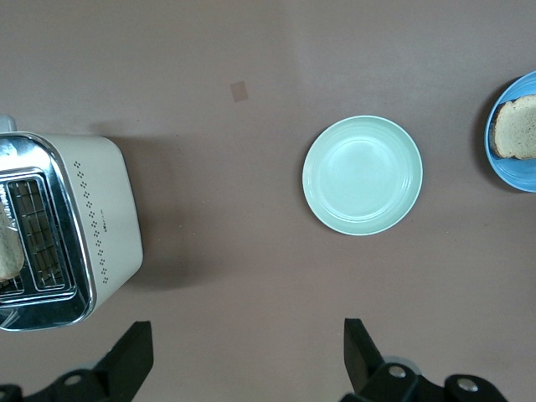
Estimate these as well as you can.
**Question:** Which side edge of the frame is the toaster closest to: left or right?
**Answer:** Left.

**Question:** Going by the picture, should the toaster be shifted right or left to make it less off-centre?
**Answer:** Right.

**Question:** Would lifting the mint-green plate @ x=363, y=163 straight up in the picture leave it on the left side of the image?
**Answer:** No.

